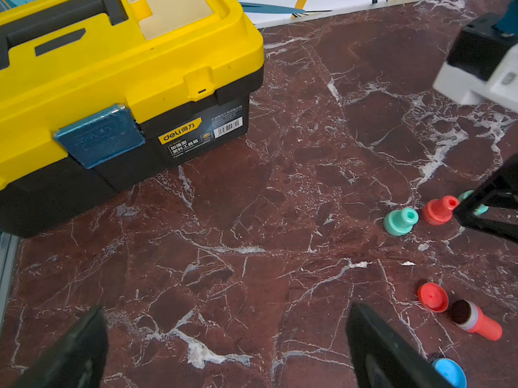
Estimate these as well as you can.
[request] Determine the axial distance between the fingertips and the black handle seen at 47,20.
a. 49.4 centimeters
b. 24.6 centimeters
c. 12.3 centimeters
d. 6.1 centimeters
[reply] b. 24.6 centimeters
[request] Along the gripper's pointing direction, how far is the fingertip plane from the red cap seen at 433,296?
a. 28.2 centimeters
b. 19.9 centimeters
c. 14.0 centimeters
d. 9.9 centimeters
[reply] c. 14.0 centimeters
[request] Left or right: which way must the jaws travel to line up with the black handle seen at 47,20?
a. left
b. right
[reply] a. left
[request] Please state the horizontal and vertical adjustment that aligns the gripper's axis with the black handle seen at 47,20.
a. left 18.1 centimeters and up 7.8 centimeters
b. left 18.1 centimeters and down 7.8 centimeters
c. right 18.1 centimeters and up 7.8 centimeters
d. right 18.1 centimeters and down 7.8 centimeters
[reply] a. left 18.1 centimeters and up 7.8 centimeters
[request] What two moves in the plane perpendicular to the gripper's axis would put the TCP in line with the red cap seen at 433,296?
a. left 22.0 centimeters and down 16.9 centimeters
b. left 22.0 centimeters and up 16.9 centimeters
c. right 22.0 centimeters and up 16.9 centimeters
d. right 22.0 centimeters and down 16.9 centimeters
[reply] d. right 22.0 centimeters and down 16.9 centimeters
